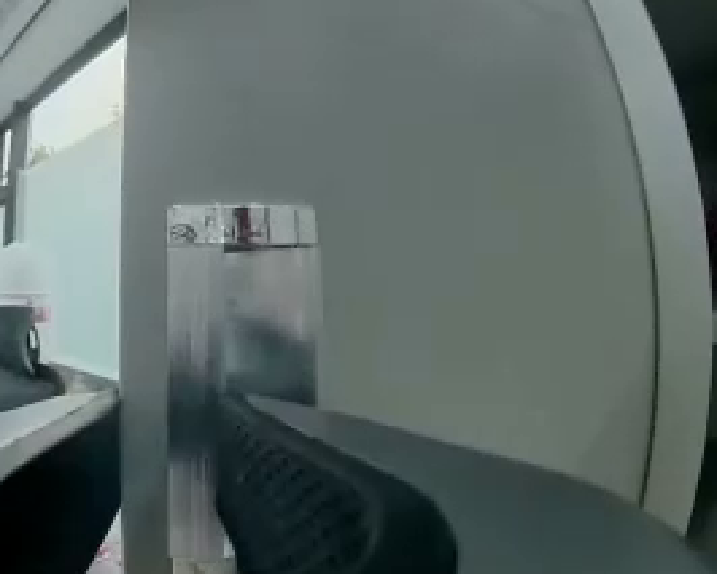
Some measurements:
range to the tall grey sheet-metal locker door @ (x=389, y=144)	5 inches
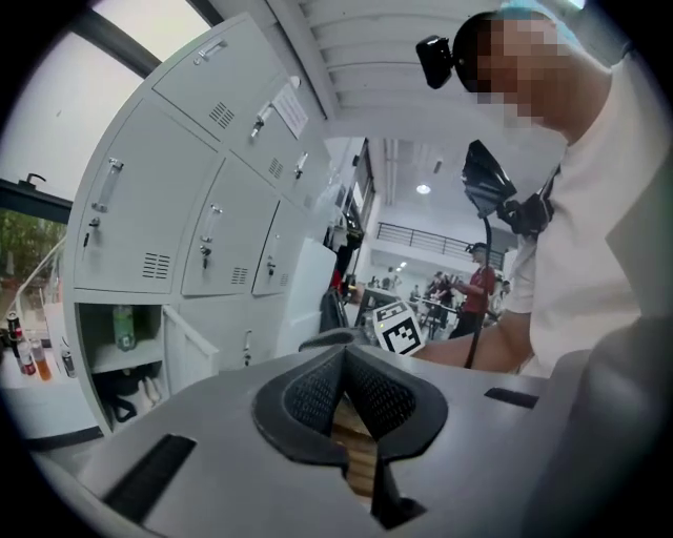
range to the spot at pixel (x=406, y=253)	216 inches
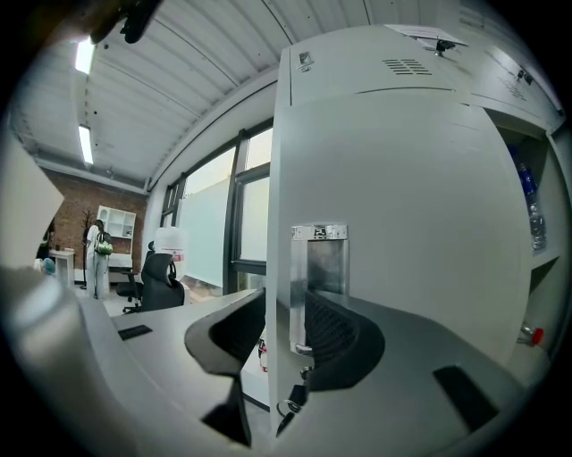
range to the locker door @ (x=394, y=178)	4 inches
